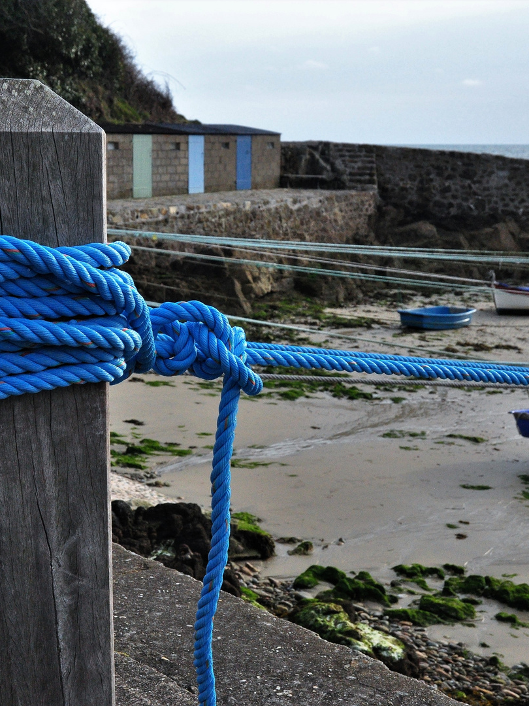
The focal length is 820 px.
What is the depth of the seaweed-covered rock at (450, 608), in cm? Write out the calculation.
Edge pixels: (418, 605), (475, 611)
Physical span ~ 36.7 cm
Span in the image = sqrt((475 - 418)**2 + (611 - 605)**2) = 57 px
Depth = focal length * physical span / span in the image = 820 * 36.7 / 57 = 528.0 cm
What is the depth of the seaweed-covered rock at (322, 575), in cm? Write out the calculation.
Edge pixels: (292, 583), (346, 574)
Physical span ~ 36.6 cm
Span in the image = sqrt((346 - 292)**2 + (583 - 574)**2) = 55 px
Depth = focal length * physical span / span in the image = 820 * 36.6 / 55 = 545.7 cm
